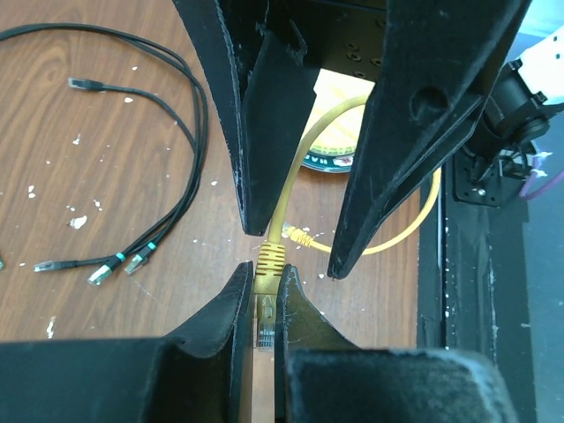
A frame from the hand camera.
Pixel (161, 162) lies at roughly 46.6cm from the camera.
A straight line from pixel (448, 171) to pixel (515, 217) would be 11.3cm long.
Judging by eye, pixel (139, 145) is 47.1cm from the camera.
